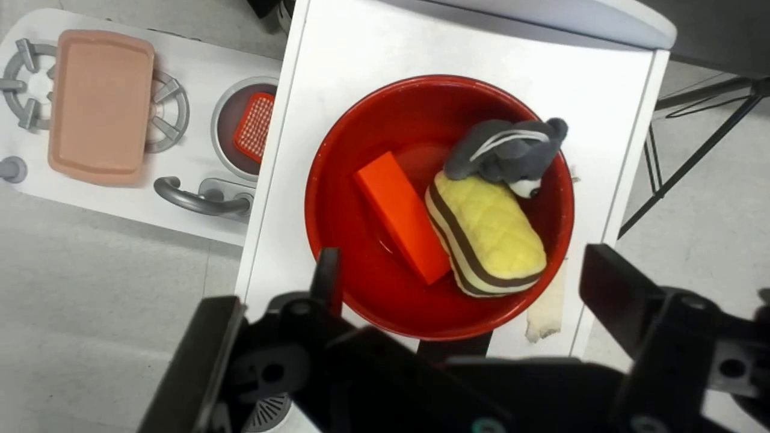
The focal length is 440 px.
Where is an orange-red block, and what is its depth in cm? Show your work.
Position in the image: (402, 217)
Opposite edges: (371, 162), (441, 276)
Apparent size = √((441 − 371)² + (276 − 162)²) = 134 px
Actual size ≈ 9.2 cm
Depth = focal length × actual size ÷ apparent size = 440 × 9.2 ÷ 134 = 30.2 cm
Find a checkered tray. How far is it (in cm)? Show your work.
Position in the image: (255, 126)
Opposite edges: (245, 155), (260, 93)
Apparent size = √((260 − 245)² + (155 − 93)²) = 64 px
Actual size ≈ 10.4 cm
Depth = focal length × actual size ÷ apparent size = 440 × 10.4 ÷ 64 = 71.5 cm
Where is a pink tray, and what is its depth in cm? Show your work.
Position in the image: (102, 107)
Opposite edges: (90, 183), (112, 32)
Apparent size = √((112 − 90)² + (183 − 32)²) = 153 px
Actual size ≈ 23.2 cm
Depth = focal length × actual size ÷ apparent size = 440 × 23.2 ÷ 153 = 66.7 cm
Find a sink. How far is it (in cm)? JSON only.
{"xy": [228, 135], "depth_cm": 72.3}
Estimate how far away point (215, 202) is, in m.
0.584
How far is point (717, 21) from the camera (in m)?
0.420
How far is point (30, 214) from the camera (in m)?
1.216
